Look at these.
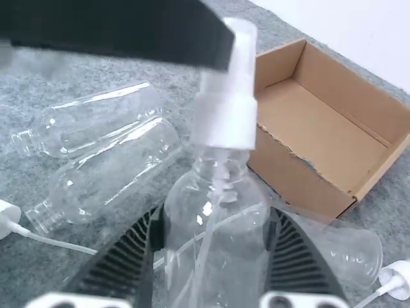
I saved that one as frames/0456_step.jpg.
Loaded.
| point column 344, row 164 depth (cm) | 29.6 |
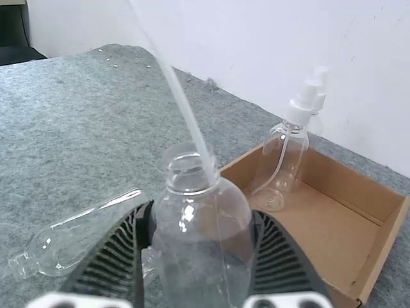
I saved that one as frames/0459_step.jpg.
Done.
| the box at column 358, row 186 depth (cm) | 32.2 |
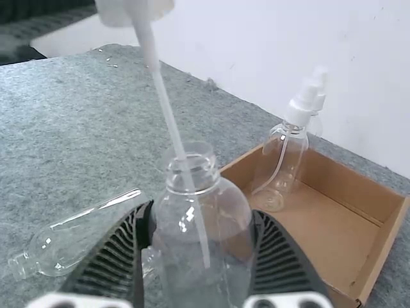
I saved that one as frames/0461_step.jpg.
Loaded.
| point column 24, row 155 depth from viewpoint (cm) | 35.1 |
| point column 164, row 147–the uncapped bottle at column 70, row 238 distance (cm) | 16.9 |
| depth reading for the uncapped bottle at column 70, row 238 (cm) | 26.9 |
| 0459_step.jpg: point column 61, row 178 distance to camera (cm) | 32.8 |
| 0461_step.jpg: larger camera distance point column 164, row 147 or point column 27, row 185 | point column 164, row 147 |
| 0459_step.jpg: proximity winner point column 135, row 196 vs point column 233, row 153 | point column 135, row 196 |
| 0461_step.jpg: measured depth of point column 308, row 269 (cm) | 9.0 |
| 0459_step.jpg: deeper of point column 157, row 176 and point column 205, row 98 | point column 205, row 98 |
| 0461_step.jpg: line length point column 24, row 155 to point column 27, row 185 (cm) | 5.8 |
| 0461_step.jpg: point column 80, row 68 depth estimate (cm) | 57.6 |
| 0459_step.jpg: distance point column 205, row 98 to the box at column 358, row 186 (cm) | 31.1 |
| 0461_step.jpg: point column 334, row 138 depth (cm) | 46.8 |
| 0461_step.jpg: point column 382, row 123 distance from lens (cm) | 41.2 |
